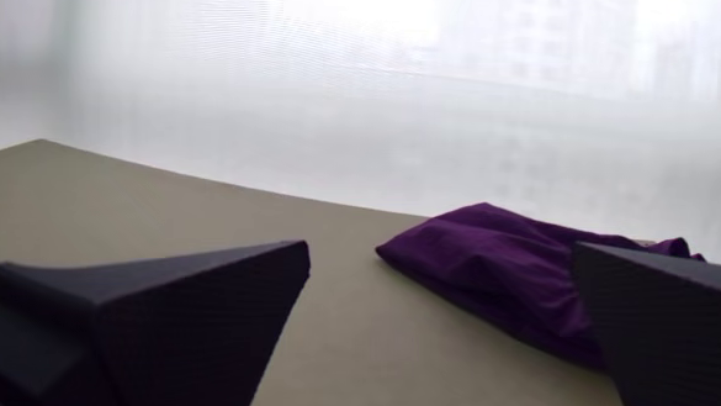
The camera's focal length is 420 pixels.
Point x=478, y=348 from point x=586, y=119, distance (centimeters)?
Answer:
Close to 42.3 cm.
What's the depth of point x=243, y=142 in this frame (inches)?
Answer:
27.7 in or so.
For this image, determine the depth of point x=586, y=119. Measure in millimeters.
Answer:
557 mm or so.
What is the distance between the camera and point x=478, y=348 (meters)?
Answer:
It's about 0.306 m away.
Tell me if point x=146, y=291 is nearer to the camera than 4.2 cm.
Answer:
Nope
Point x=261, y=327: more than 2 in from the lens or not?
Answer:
Yep
